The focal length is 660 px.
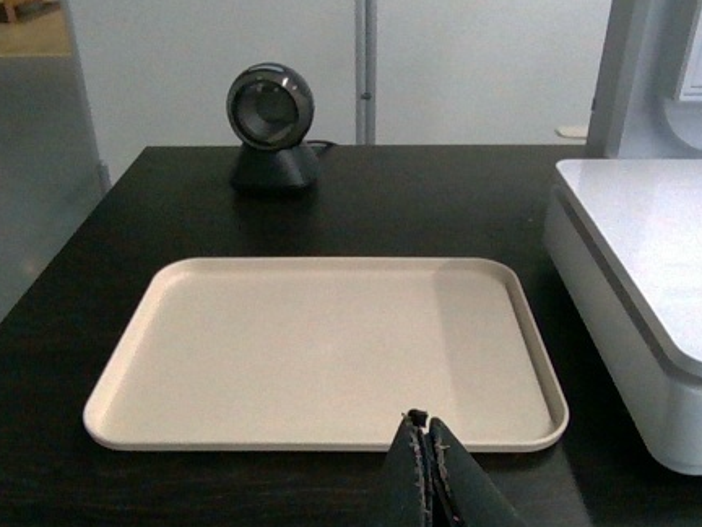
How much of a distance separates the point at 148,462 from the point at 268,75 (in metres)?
0.432

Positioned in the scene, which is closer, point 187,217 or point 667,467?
point 667,467

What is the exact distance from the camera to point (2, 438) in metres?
0.408

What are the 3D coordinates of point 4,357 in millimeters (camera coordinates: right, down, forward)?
(-253, 69, 479)

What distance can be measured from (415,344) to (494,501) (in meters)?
0.402

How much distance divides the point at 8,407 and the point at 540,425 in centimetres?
34.5

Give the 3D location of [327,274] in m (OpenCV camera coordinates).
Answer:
(-0.020, 0.009, 0.572)

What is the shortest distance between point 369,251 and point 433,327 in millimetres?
136

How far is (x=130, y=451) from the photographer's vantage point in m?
0.397

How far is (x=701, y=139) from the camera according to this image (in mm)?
616

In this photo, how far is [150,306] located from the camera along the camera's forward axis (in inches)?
20.56

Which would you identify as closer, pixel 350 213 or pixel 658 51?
pixel 658 51

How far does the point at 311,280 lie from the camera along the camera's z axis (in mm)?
562

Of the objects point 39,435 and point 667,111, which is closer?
point 39,435

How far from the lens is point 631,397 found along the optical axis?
1.261ft

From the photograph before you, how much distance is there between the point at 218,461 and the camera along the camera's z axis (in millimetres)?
389

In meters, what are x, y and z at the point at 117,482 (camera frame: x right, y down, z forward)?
(-0.134, 0.126, 0.375)

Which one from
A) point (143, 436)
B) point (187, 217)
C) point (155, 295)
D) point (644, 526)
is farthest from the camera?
point (187, 217)

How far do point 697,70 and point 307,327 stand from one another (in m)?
0.398

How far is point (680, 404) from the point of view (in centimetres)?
33.8

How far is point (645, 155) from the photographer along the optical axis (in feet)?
2.105

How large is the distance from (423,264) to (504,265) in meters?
0.069

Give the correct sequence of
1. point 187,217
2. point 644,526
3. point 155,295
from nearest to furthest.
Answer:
point 644,526, point 155,295, point 187,217
